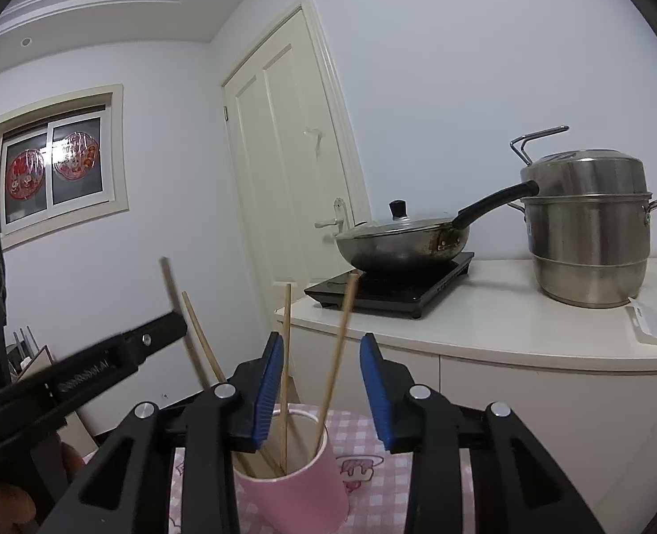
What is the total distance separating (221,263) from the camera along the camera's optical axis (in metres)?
1.313

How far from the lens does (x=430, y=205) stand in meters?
0.655

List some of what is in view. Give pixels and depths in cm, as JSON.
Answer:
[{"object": "pink cup", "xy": [305, 501], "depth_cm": 11.9}]

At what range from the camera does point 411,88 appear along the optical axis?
0.575 m

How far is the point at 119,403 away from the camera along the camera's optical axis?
0.930 meters

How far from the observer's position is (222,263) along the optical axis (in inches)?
51.83

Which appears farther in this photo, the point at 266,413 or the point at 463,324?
the point at 463,324

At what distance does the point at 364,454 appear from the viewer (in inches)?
8.41

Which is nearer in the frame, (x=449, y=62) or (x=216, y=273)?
(x=449, y=62)

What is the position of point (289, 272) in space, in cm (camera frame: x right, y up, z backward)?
(-16.8, -2.4, -117.1)

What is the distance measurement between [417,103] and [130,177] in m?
1.216

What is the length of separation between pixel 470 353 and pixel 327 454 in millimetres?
200

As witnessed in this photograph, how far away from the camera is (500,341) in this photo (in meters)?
0.252

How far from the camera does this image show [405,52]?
0.540 m

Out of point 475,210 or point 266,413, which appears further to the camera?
point 475,210

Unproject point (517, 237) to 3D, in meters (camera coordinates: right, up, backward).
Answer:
(0.436, 0.069, -0.526)

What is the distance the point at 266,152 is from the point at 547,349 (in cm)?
113.3

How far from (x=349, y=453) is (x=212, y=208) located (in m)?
1.301
